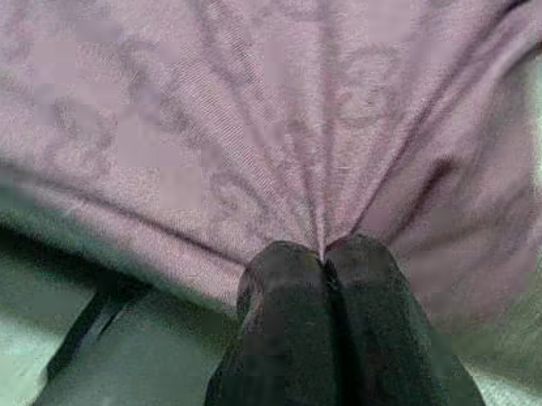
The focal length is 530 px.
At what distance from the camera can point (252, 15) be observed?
0.119 m

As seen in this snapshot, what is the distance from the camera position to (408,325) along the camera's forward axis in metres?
0.066

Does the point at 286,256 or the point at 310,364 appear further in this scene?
the point at 286,256

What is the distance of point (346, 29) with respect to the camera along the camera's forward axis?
11.8 cm

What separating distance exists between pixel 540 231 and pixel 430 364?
0.254 feet

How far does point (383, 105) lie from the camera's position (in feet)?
0.369

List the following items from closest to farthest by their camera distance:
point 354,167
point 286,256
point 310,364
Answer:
point 310,364 < point 286,256 < point 354,167

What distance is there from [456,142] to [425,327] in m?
0.057

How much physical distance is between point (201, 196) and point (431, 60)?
58 mm

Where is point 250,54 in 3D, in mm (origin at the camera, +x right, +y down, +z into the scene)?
(-5, -32, 117)

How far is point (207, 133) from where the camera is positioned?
0.113 meters

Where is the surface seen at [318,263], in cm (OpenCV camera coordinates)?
(0.8, 1.0, 8.8)

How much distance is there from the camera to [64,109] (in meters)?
0.119

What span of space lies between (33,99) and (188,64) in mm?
36

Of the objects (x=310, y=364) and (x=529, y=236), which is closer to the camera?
(x=310, y=364)

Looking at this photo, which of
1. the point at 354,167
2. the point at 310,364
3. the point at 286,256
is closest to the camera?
the point at 310,364

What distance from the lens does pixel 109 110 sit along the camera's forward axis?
118 millimetres

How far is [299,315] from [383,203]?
0.050m

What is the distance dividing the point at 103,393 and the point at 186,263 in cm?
5.5

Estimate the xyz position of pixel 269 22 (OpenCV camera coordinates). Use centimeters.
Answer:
(0.0, -3.9, 11.8)

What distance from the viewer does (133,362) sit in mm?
150

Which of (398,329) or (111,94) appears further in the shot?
(111,94)

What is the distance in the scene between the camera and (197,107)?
0.376 feet
